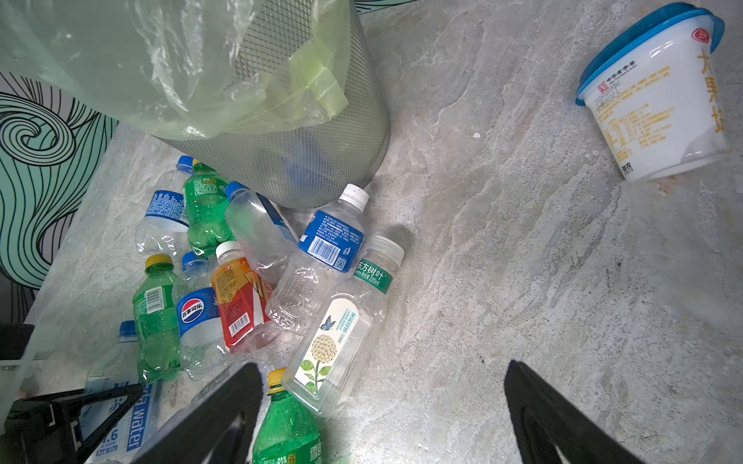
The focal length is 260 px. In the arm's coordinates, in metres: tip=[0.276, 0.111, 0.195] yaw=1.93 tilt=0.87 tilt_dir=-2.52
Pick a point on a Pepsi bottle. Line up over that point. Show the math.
Pepsi bottle: at (196, 317)
Going straight down, the gripper lands at: (434, 349)
Error right in the picture ≈ -0.263 m
Error up in the picture ≈ 0.031 m
Picture right, in the arm's axes = (cos(yaw), sin(yaw)) = (cos(1.93), sin(1.93)) = (-0.352, 0.936)
Picture up, in the arm's axes = (-sin(yaw), cos(yaw)) = (-0.936, -0.352)
Move = error right × picture right + error up × picture up = -0.263 × (-0.352, 0.936) + 0.031 × (-0.936, -0.352) = (0.064, -0.257) m
Goal = tip + move = (0.276, 0.111) + (0.064, -0.257) = (0.340, -0.146) m
Distance to move = √(0.064² + (-0.257)²) = 0.265 m
Already lined up (within 0.02 m)? 0.265 ≥ 0.02, so no
